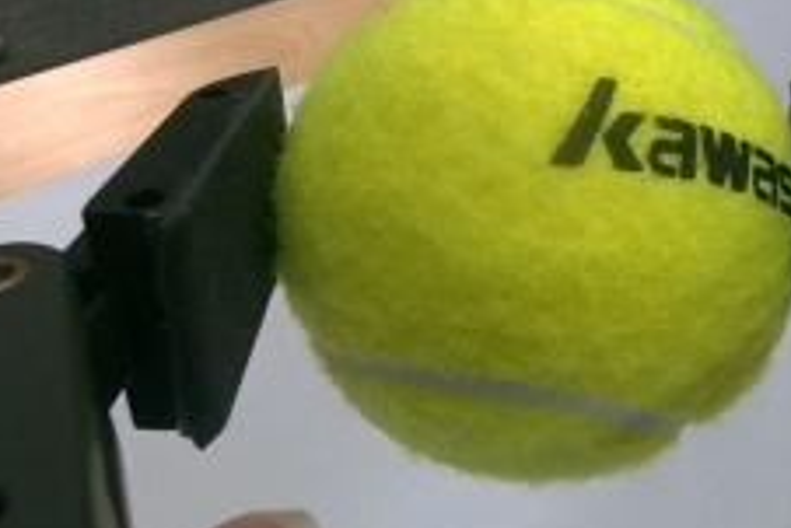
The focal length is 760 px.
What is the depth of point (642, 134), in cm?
6.6
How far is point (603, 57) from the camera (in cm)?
6.9
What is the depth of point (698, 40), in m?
0.075
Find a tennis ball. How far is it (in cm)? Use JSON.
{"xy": [540, 222], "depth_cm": 6.4}
